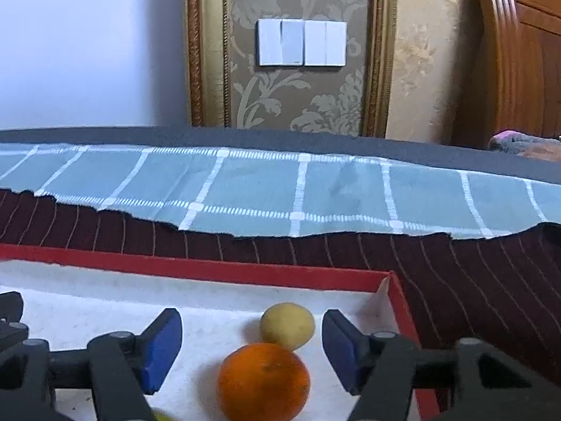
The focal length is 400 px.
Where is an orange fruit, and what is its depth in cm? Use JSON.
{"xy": [263, 383], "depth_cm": 16.4}
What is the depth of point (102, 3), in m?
0.686
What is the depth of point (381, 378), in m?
0.073
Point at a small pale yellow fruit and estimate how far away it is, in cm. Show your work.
Pixel: (286, 325)
Edge pixels: (262, 316), (313, 334)
Apparent span = sqrt((313 - 262)^2 + (334 - 316)^2) = 54 px
True span ≈ 2.9 cm
Distance from the camera = focal length * true span / apparent span = 400 * 2.9 / 54 = 21.5 cm
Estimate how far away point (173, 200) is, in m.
0.370
